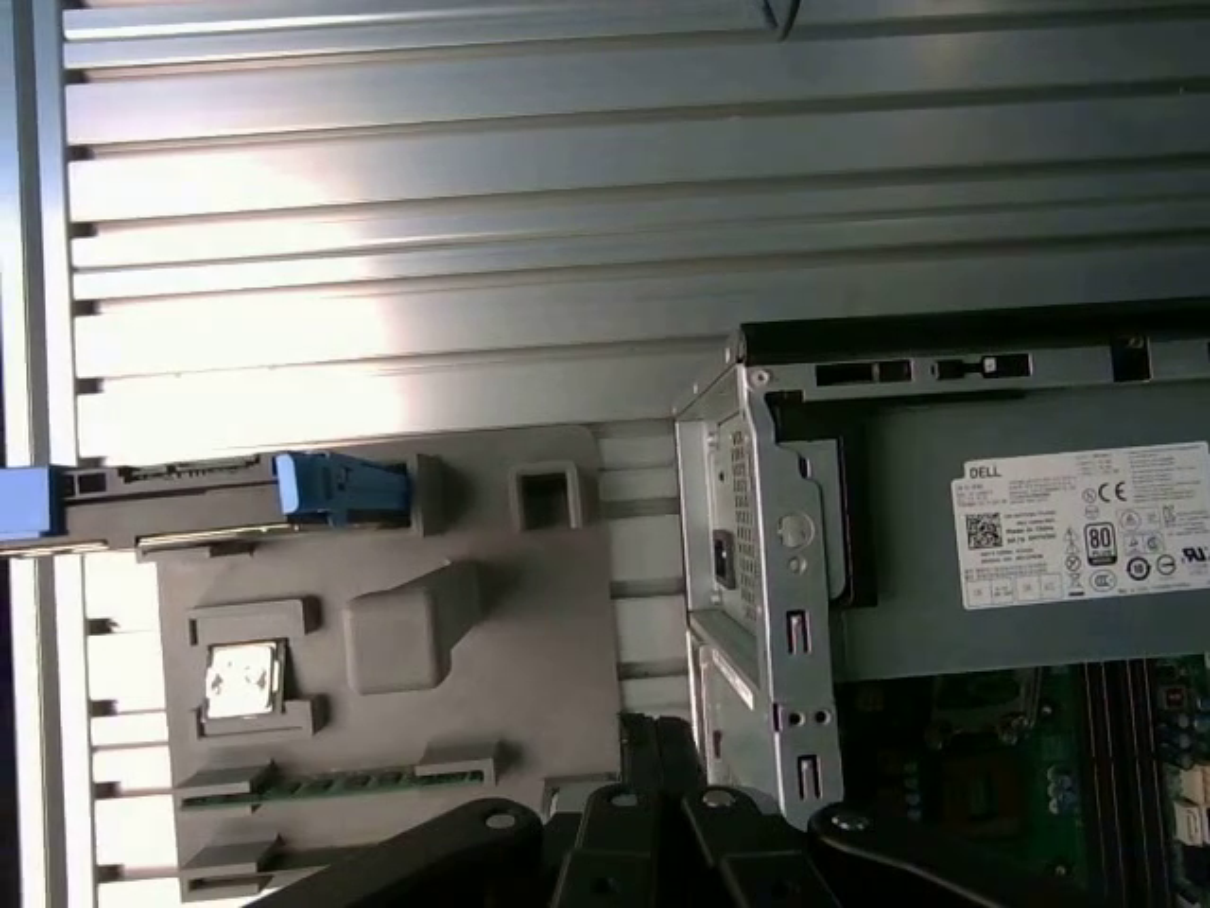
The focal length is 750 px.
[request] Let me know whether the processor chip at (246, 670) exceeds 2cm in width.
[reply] Yes
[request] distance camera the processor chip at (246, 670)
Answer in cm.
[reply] 35.0cm
